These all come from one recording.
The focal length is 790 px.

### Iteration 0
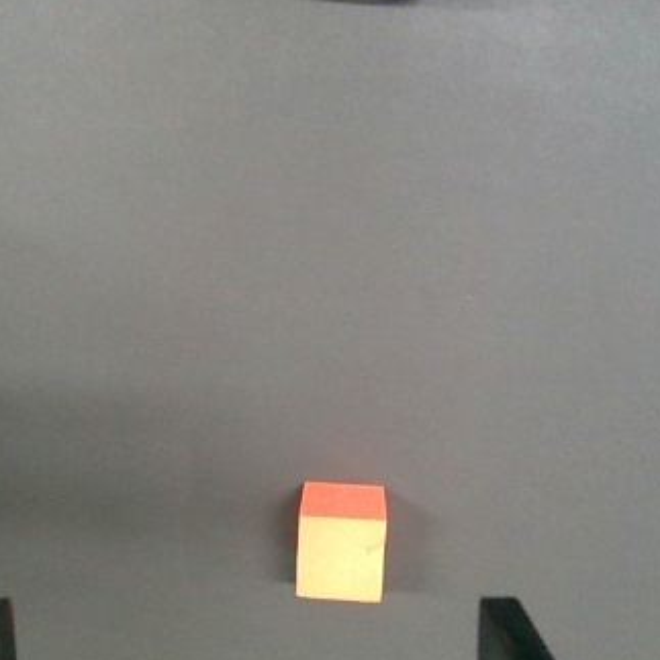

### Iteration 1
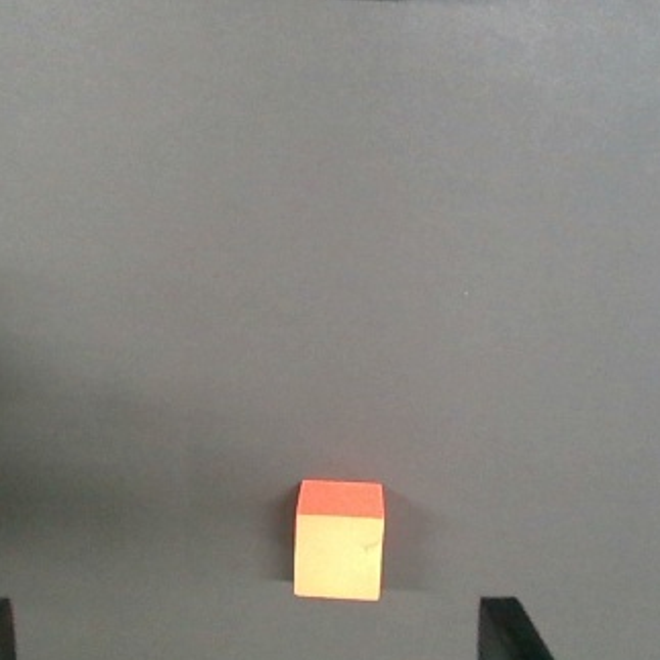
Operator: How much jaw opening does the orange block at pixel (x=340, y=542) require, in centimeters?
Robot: About 6.4 cm
